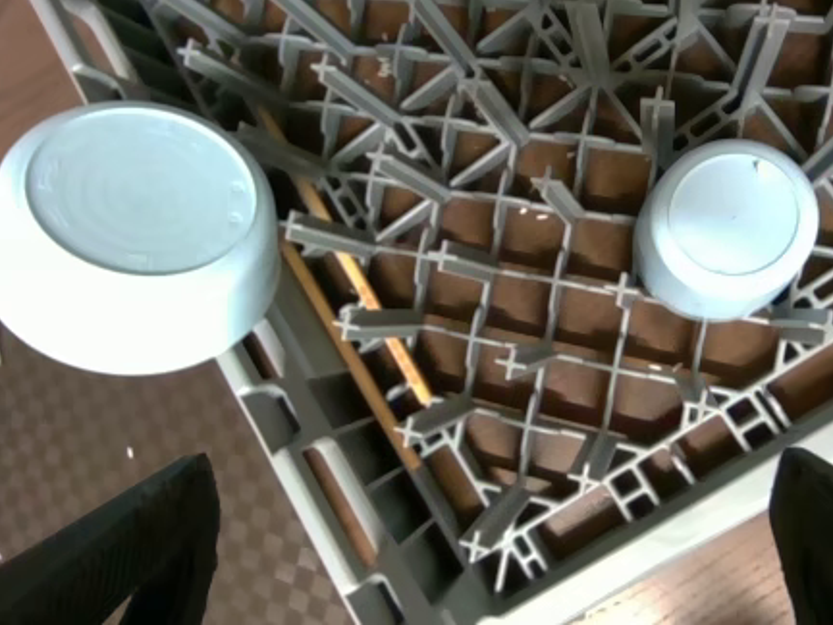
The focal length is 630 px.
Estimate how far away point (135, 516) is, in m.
0.073
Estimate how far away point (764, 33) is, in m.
0.247
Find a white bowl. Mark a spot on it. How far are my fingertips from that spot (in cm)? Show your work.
Where the fingertips would meet: at (497, 505), depth: about 9.5 cm
White bowl: at (126, 232), depth: about 23.4 cm
Forward = object depth - fingertip depth = 23.4 - 9.5 = 13.9 cm
Right of the fingertips: about -14.0 cm
Down from the fingertips: about -5.1 cm
Straight-line distance = sqrt(forward^2 + right^2 + down^2) = sqrt(13.9^2 + (-14.0)^2 + (-5.1)^2) = 20.4 cm
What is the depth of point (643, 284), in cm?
31.0
